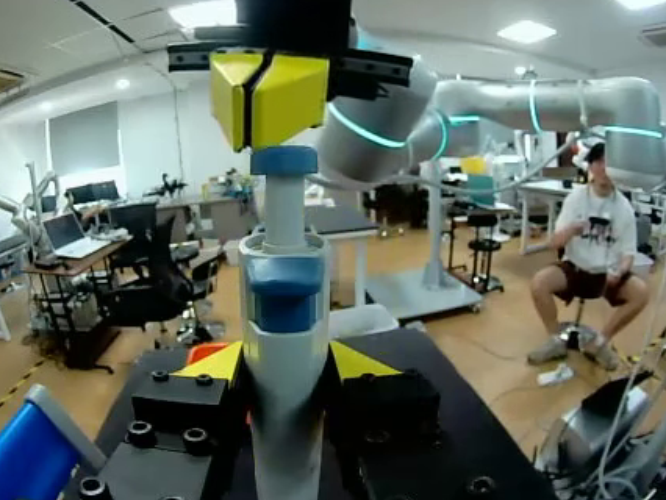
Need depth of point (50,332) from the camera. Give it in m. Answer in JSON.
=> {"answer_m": 1.975}
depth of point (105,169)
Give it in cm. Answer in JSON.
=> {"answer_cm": 453.8}
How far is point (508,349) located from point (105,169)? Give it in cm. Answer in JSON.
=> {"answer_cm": 596.2}
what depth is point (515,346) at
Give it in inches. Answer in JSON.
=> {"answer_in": 72.7}
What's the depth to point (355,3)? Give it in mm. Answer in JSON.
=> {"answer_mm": 2533}
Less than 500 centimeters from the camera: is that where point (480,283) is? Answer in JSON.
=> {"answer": true}
